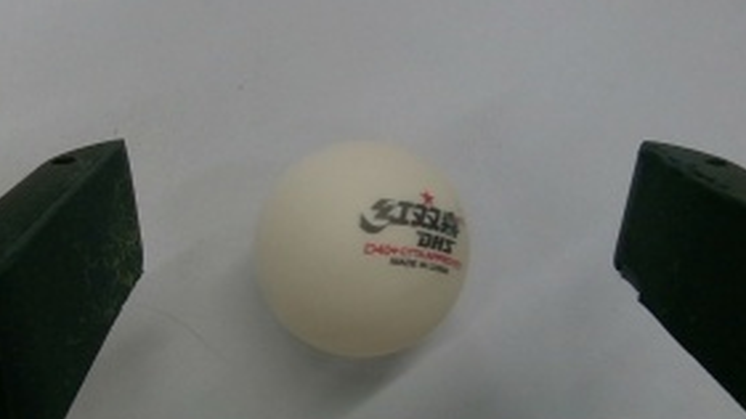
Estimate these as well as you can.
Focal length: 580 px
How wide must the gripper open to fit around the white ball? I need it in inches.
Answer:
1.4 inches
